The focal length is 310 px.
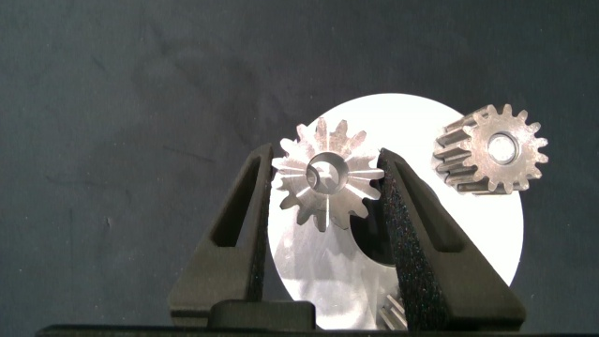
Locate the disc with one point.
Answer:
[486,252]

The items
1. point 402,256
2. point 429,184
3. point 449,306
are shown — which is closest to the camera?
point 449,306

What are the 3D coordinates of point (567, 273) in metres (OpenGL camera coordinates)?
(0.151, -0.059, -0.170)

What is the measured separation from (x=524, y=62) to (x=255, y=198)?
0.188 m

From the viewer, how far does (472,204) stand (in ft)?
0.535

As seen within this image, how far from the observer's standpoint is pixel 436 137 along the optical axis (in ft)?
0.542

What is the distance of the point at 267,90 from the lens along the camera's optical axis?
174 mm

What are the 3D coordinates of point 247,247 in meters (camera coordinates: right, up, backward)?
(-0.013, -0.019, -0.075)

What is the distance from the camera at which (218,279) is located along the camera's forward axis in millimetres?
68

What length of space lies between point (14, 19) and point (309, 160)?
0.200m

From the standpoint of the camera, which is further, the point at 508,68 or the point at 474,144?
the point at 508,68

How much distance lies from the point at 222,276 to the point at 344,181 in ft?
0.189

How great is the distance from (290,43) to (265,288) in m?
0.139

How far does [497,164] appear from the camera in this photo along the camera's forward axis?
0.452 feet

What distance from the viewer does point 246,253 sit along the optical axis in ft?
0.242

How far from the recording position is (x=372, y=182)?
12.0 cm

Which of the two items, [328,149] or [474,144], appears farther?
[474,144]

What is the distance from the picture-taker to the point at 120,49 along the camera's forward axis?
0.175 m
